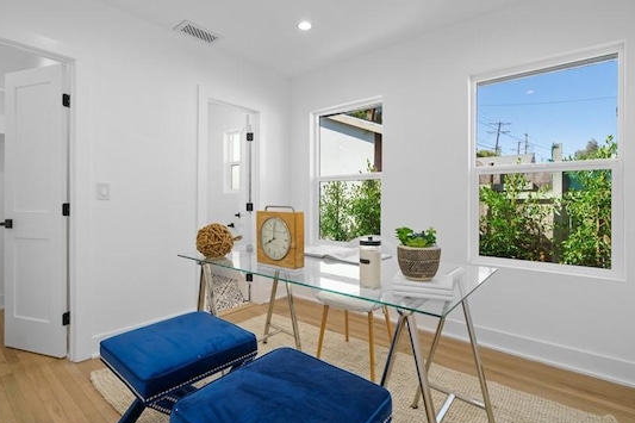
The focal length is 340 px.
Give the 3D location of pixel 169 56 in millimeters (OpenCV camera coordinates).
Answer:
(-1313, -1376, 2900)

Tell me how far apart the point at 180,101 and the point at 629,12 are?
3.36 meters

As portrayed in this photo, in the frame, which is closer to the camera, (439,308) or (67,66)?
(439,308)

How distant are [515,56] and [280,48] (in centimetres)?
205

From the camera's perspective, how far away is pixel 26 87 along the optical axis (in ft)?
8.10

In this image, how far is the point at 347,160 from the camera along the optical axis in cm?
376

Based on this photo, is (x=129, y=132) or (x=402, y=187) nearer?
(x=129, y=132)

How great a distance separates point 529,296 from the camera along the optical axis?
2.56 m

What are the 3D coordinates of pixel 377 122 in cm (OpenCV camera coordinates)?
(61, -93, 345)

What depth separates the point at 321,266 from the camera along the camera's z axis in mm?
1632

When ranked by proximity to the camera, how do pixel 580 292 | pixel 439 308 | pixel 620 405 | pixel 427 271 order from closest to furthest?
pixel 439 308 < pixel 427 271 < pixel 620 405 < pixel 580 292

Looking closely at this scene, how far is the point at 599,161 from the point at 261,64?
3143 millimetres

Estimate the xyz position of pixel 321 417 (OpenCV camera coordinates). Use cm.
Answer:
(1, 61, 103)

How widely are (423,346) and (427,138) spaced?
1735 mm

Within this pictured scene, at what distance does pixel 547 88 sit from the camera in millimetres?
2561

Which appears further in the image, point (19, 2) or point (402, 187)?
point (402, 187)

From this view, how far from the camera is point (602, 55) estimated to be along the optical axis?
2.29 meters

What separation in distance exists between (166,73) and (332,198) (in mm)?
2103

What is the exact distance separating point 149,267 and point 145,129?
116 centimetres

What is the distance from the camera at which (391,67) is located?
3191mm

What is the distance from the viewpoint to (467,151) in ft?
9.13

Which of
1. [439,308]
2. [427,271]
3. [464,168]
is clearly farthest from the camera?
[464,168]

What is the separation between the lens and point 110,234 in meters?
2.58
